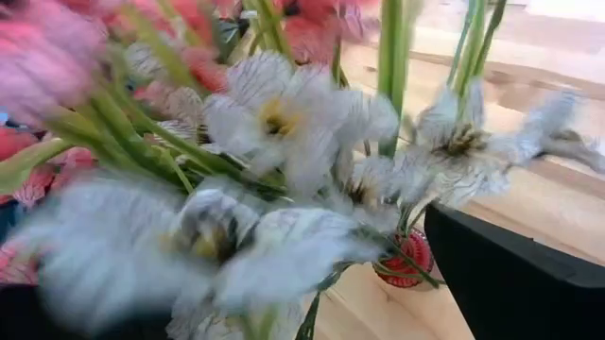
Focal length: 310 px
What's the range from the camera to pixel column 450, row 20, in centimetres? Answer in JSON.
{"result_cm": 45}
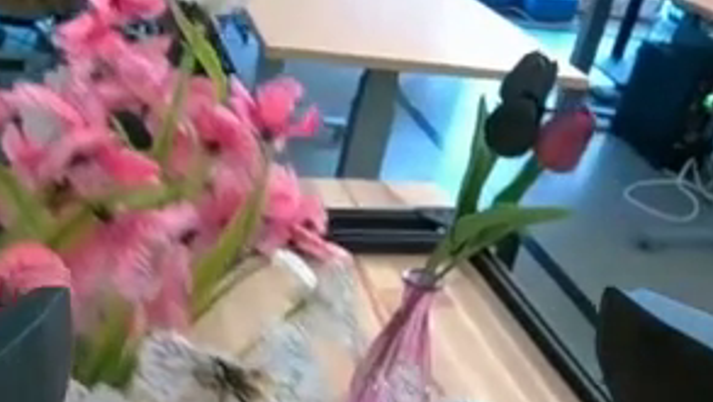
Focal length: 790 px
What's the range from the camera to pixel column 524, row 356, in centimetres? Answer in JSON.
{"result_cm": 83}
